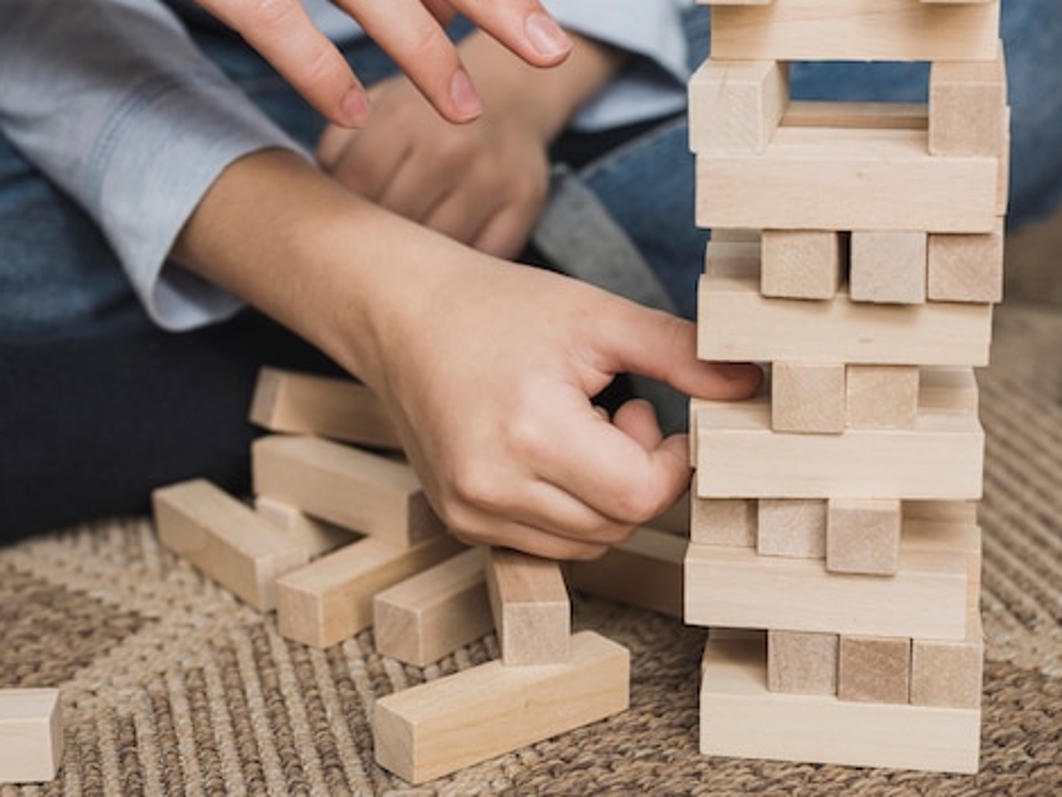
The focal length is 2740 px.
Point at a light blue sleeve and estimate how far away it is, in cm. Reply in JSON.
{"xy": [105, 116], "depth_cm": 85.6}
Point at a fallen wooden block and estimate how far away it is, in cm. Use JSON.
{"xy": [499, 709], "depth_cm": 70.9}
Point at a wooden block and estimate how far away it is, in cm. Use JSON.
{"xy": [848, 184], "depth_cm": 66.4}
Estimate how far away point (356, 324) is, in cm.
76.9
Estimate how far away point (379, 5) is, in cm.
70.8
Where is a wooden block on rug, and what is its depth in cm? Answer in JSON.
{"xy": [823, 721], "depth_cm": 70.1}
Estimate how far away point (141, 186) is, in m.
0.837
